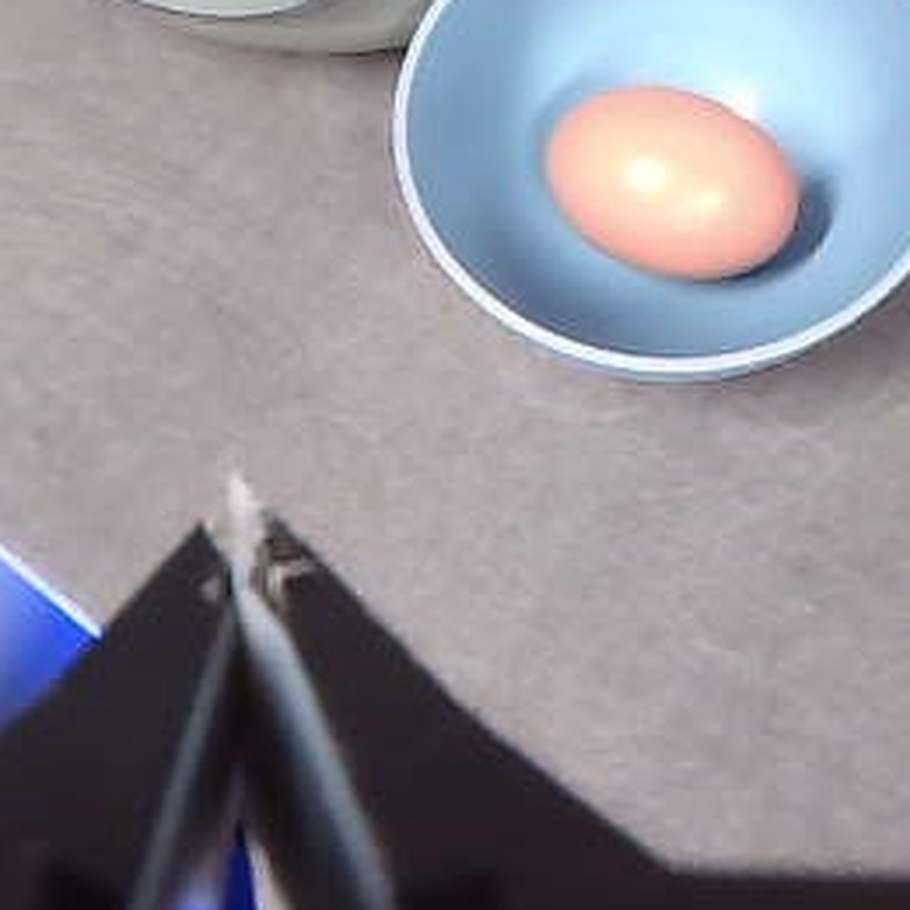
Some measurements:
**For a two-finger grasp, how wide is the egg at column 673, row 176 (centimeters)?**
5.8

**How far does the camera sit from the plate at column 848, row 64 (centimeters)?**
36.7

